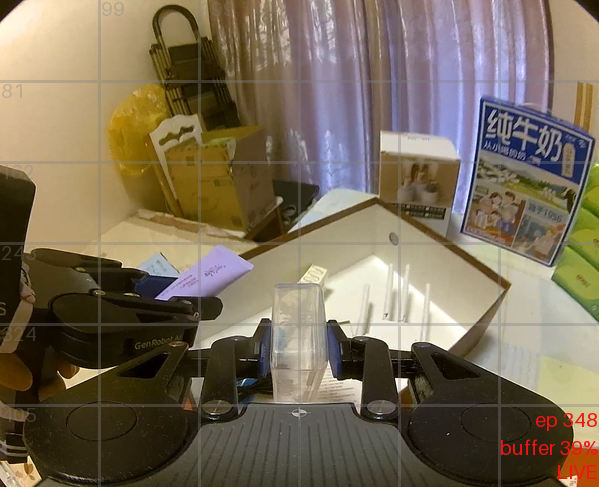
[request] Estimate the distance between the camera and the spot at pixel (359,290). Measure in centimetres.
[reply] I'd say 43.1 cm.
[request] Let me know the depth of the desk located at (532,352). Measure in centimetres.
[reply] Looks like 28.6 cm.
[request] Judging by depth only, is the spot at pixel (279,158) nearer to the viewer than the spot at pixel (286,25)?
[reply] Nope.
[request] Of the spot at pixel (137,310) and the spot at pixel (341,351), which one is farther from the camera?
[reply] I'd go with the spot at pixel (137,310).
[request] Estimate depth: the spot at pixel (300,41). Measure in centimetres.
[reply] The camera is 115.2 cm from the spot at pixel (300,41).
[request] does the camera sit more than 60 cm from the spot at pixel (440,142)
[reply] Nope.
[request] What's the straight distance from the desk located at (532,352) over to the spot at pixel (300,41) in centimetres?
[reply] Close to 158.7 cm.
